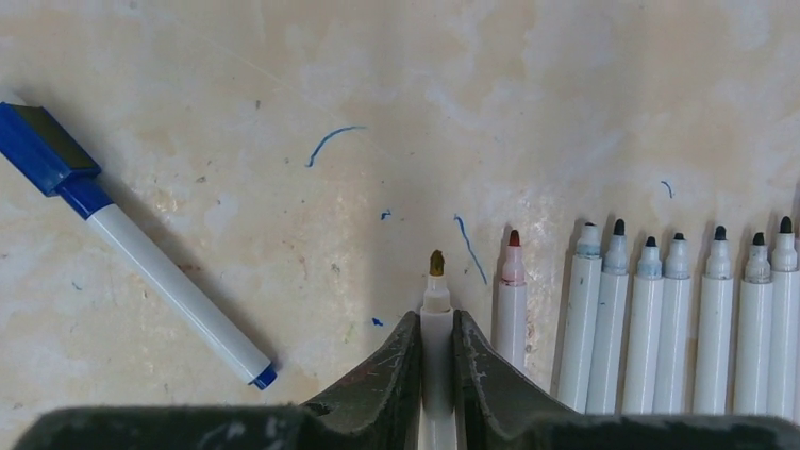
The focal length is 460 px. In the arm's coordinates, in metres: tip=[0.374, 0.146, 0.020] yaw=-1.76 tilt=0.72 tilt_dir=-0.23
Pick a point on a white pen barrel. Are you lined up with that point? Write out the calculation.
White pen barrel: at (111, 223)
Going straight down, the gripper lands at: (438, 319)
Error right in the picture ≈ -0.096 m
Error up in the picture ≈ 0.032 m
Picture right, in the arm's axes = (cos(yaw), sin(yaw)) = (cos(-1.76), sin(-1.76)) = (-0.188, -0.982)
Picture up, in the arm's axes = (-sin(yaw), cos(yaw)) = (0.982, -0.188)
Move = error right · picture right + error up · picture up = -0.096 · (-0.188, -0.982) + 0.032 · (0.982, -0.188) = (0.049, 0.088) m
New position = tip + move = (0.374, 0.146) + (0.049, 0.088) = (0.423, 0.234) m
Distance to move = √(0.049² + 0.088²) = 0.101 m
Lined up (within 0.02 m)? 0.101 ≥ 0.02, so no
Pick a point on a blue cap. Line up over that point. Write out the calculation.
Blue cap: at (38, 148)
Going straight down, the gripper lands at: (438, 319)
Error right in the picture ≈ -0.109 m
Error up in the picture ≈ 0.051 m
Picture right, in the arm's axes = (cos(yaw), sin(yaw)) = (cos(-1.76), sin(-1.76)) = (-0.188, -0.982)
Picture up, in the arm's axes = (-sin(yaw), cos(yaw)) = (0.982, -0.188)
Move = error right · picture right + error up · picture up = -0.109 · (-0.188, -0.982) + 0.051 · (0.982, -0.188) = (0.071, 0.097) m
New position = tip + move = (0.374, 0.146) + (0.071, 0.097) = (0.445, 0.243) m
Distance to move = √(0.071² + 0.097²) = 0.120 m
Already lined up (within 0.02 m)? 0.120 ≥ 0.02, so no
